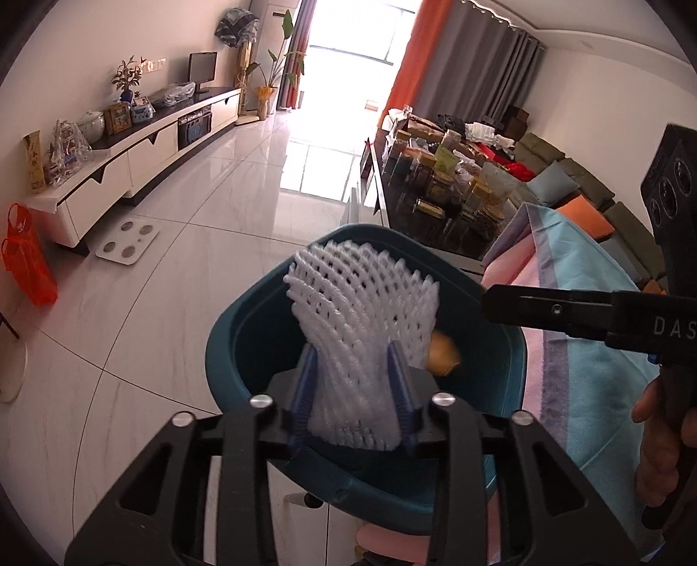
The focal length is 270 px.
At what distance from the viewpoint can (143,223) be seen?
100.3 centimetres

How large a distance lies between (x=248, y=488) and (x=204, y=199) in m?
1.527

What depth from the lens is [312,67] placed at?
8.694 ft

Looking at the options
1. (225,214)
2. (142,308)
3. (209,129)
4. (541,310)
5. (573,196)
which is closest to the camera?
(541,310)

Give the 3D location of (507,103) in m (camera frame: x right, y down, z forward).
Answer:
(2.085, -2.383, 2.512)

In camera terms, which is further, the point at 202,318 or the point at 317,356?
the point at 202,318

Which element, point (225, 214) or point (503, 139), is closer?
point (225, 214)

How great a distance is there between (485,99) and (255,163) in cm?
301.1

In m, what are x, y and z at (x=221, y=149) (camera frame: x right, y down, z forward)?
(-1.016, -1.046, 1.741)

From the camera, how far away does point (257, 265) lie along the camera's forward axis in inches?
41.27

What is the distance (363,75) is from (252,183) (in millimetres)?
2580

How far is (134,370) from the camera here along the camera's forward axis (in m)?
0.596

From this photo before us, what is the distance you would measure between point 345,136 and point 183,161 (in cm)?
170.6

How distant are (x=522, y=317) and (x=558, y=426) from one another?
0.264 ft

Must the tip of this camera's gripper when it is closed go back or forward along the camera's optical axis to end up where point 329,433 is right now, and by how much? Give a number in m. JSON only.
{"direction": "back", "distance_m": 0.028}

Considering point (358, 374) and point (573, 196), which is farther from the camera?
point (573, 196)

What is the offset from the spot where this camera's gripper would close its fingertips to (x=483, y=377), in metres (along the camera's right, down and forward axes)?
(0.106, 0.041, 0.056)

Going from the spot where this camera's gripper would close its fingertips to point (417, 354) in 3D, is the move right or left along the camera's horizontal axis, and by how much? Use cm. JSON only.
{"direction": "right", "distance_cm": 3.2}

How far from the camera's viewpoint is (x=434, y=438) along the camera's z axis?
0.200 feet

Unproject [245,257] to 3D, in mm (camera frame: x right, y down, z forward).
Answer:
(-439, -103, 1057)

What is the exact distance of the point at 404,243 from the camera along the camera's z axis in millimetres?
217

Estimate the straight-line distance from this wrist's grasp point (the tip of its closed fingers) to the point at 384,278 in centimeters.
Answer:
4.0

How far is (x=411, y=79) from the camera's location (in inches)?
99.67

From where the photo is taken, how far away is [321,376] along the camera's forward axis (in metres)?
0.108

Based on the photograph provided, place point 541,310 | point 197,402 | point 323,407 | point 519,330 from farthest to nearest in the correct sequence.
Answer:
1. point 197,402
2. point 519,330
3. point 323,407
4. point 541,310

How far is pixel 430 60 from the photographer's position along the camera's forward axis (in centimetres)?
231.5

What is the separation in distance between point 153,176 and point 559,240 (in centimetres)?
178.0
